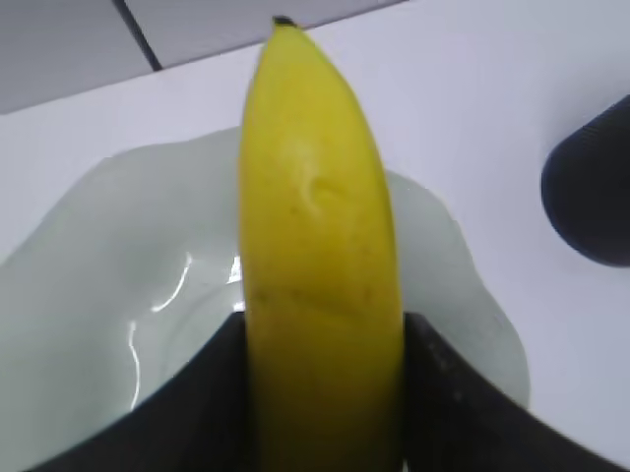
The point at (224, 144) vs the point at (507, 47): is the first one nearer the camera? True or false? True
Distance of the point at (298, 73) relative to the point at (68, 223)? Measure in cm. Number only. 15.3
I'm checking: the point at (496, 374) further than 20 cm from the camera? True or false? True
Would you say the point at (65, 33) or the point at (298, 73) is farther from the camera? point at (65, 33)
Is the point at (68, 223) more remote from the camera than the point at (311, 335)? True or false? True
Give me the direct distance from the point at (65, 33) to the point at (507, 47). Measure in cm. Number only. 23.7
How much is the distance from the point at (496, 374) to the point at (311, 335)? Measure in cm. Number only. 19.5
